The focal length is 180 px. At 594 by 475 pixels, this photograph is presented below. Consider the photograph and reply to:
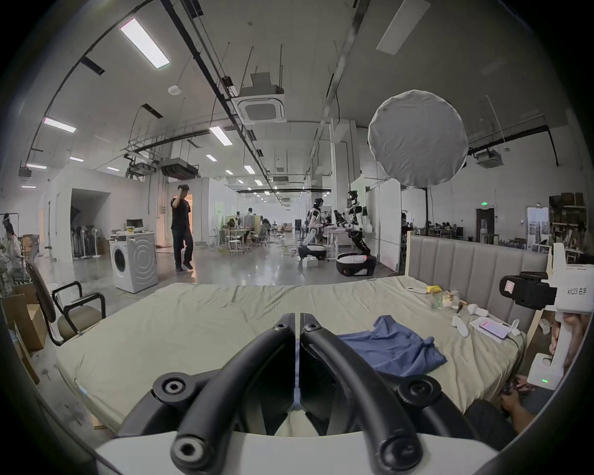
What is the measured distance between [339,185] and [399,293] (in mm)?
5654

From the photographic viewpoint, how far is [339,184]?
6.08 m

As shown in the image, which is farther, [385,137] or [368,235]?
[368,235]

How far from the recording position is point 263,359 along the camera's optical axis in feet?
0.21

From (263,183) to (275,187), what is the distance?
0.58 m

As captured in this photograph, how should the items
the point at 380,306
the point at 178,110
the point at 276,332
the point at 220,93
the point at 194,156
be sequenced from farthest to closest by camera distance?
the point at 194,156, the point at 178,110, the point at 220,93, the point at 380,306, the point at 276,332

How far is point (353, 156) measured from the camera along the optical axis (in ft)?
19.60

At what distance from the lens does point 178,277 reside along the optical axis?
271.8 centimetres

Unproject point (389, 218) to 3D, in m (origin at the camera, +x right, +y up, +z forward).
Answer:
(1.796, 0.389, 3.108)

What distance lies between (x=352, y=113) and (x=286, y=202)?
460.6 cm

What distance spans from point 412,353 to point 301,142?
858.3 cm

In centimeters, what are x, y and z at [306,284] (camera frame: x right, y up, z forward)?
(14.7, -72.2, 269.1)

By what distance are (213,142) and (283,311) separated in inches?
321.18

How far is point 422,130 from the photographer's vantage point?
3.030 ft

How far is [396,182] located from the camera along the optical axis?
8.886 feet

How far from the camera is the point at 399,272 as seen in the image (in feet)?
9.07

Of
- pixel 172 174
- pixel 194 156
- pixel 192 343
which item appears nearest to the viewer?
pixel 192 343

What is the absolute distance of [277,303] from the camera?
0.94 metres

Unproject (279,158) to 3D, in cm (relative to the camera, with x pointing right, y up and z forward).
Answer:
(-88.7, 390.8, 804.1)

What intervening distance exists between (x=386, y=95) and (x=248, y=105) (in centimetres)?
436.8

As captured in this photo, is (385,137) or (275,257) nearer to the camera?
(385,137)

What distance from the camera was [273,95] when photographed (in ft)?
8.19

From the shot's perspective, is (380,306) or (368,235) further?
(368,235)
